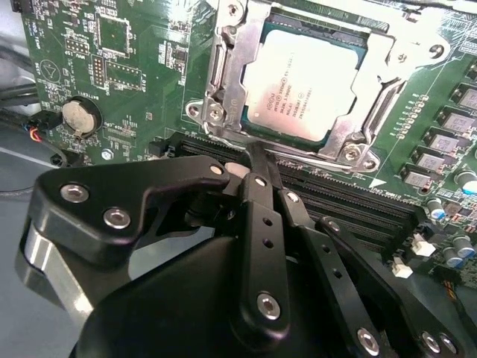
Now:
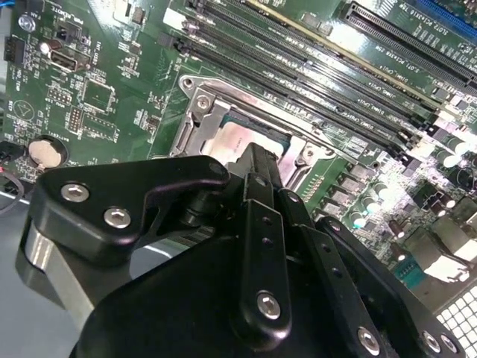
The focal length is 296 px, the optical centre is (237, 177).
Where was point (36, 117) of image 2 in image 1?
[62, 77]
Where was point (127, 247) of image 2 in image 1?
on the gripper
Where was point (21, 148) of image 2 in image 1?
[59, 115]
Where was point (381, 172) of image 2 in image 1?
out of view
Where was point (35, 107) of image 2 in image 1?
[58, 64]
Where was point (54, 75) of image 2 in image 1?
[66, 20]
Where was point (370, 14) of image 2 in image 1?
out of view
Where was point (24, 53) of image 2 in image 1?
[32, 0]
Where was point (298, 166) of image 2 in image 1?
[384, 84]
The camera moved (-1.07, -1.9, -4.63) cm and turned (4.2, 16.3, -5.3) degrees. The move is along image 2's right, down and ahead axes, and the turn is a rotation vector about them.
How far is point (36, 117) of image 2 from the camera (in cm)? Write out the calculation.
In image 1: (62, 77)
Lens distortion: small
Corrected for the turn = (62, 77) rotated by (-4.2, -16.3, 5.3) degrees = (-59, 56)
Shift in x = -59 - 36 = -95 px
Pixels from centre = -59 - 237 = -296 px
Depth = (focal length * move right - pixels from centre * move ahead) / shift = (296 * (-1.07) - (-296) * (-4.63)) / (-95) = (-316.72 - 1370.48) / (-95) = -1687.2 / (-95) = 17.8 cm
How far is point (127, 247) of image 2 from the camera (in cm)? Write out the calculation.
In image 1: it moves with the camera, so can't triangulate
Depth by eye ≈ 6.8 cm
